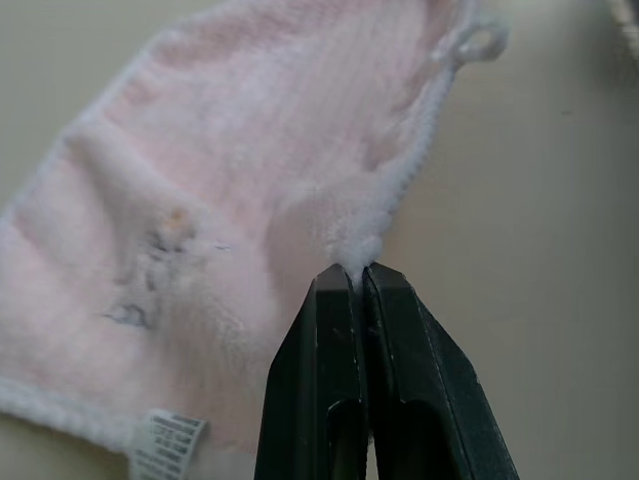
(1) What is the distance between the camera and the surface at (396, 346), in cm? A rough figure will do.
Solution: The depth is 7cm.
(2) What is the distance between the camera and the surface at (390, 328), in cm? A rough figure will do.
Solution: The depth is 7cm.
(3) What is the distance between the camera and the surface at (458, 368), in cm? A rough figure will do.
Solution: The depth is 6cm.
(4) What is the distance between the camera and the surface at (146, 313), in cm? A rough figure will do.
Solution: The depth is 15cm.
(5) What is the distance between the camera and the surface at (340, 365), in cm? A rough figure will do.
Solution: The depth is 6cm.
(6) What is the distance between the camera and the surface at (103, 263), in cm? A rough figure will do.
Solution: The depth is 17cm.
